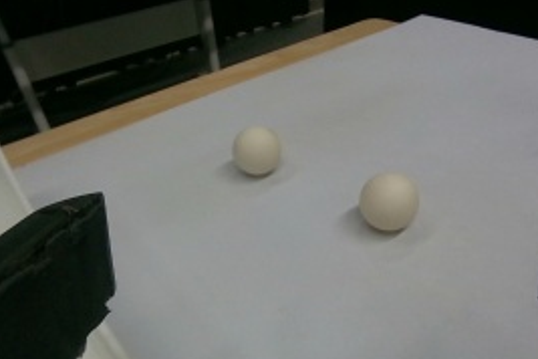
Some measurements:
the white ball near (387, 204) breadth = 3.8 centimetres
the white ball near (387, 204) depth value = 28.0 centimetres
